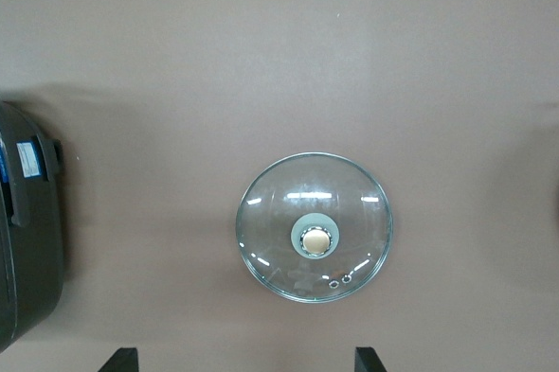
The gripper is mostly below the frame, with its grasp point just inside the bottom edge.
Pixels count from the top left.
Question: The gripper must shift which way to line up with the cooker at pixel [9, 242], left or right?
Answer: Left, that's it.

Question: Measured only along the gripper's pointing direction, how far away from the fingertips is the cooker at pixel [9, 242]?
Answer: Looks like 276mm.

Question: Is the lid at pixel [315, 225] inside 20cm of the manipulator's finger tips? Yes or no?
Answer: No

